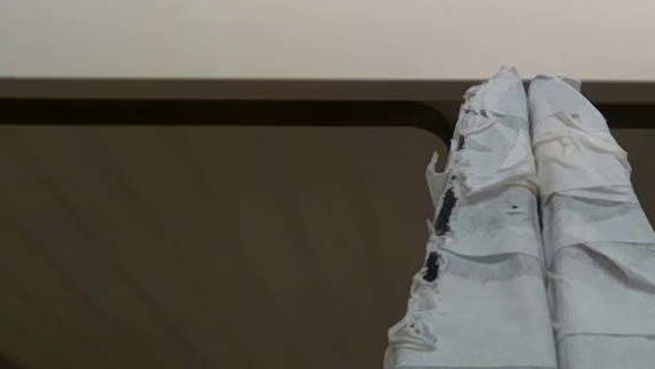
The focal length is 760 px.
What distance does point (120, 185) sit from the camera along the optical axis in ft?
1.319

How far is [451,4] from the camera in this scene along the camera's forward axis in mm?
323

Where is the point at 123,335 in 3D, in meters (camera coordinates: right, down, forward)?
(-0.149, 0.113, 0.613)

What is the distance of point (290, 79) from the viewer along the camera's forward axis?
31.4 cm

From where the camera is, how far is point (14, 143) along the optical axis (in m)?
0.375

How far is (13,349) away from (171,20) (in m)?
0.428

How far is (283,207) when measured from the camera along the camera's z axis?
40.5 centimetres

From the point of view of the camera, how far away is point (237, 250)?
0.457 meters

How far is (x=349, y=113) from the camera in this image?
1.082 ft

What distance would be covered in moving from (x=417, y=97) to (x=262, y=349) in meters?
0.359

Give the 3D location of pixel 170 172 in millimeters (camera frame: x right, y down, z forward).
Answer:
(-73, -6, 385)

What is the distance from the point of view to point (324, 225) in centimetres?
41.7

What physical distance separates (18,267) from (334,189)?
23.5cm

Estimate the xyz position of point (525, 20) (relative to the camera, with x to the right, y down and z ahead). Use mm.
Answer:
(85, -70, 312)

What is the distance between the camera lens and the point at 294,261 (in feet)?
1.521

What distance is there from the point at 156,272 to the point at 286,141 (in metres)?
0.187
